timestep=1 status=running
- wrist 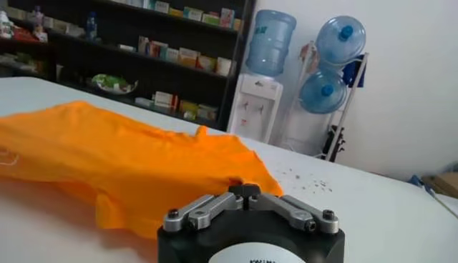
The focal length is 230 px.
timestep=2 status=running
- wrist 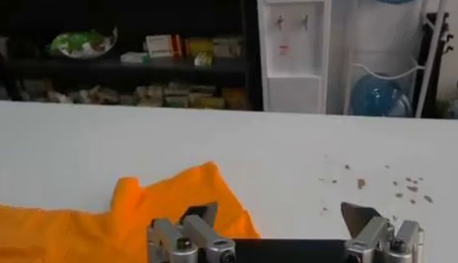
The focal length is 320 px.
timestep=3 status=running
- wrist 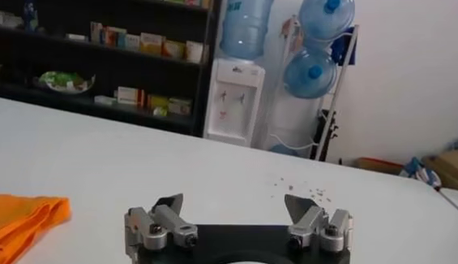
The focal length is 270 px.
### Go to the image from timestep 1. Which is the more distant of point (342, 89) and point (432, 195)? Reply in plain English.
The more distant is point (342, 89).

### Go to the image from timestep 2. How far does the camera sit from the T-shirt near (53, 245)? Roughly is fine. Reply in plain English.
About 0.3 m.

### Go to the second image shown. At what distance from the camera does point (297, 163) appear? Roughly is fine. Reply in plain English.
Estimated at 0.4 m.

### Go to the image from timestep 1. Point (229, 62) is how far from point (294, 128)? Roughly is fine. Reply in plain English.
0.8 m or so.

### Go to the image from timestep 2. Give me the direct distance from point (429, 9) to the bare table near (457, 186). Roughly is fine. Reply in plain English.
Straight line: 1.5 m.

